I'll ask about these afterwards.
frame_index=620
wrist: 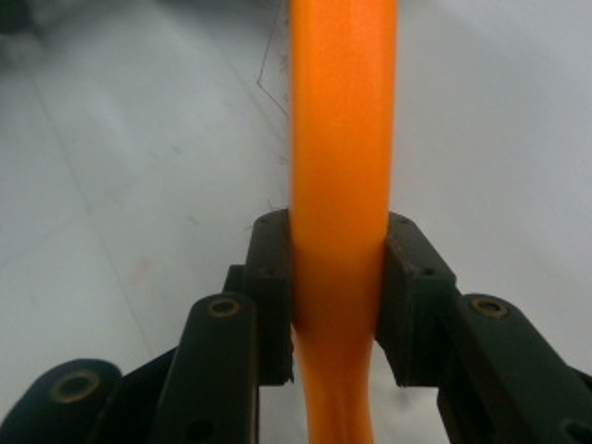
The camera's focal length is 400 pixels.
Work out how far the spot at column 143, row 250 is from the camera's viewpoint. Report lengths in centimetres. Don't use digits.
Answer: eighteen centimetres
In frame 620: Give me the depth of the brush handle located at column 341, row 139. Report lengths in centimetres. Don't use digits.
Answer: eight centimetres
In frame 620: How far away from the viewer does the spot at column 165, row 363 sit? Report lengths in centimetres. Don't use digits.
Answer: seven centimetres
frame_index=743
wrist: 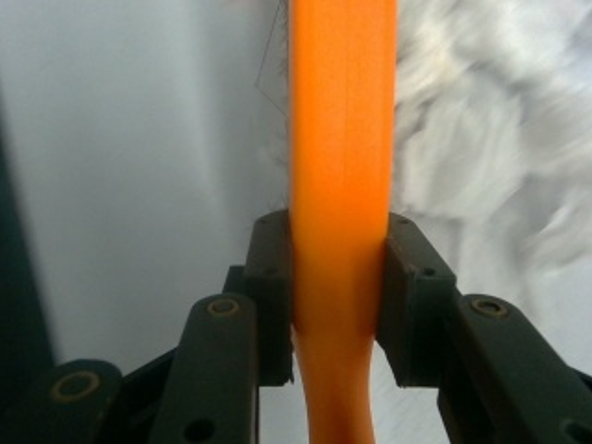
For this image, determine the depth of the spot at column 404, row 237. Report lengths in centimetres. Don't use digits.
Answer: nine centimetres
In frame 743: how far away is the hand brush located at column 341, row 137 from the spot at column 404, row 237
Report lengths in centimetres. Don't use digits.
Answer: three centimetres
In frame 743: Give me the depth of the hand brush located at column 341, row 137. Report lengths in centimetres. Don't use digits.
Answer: eight centimetres
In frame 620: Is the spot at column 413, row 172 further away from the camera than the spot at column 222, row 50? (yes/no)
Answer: no
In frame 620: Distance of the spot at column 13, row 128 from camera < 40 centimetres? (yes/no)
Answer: yes
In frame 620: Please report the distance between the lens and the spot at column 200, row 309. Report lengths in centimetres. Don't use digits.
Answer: seven centimetres
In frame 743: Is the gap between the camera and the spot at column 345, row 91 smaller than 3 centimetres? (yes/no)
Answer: no
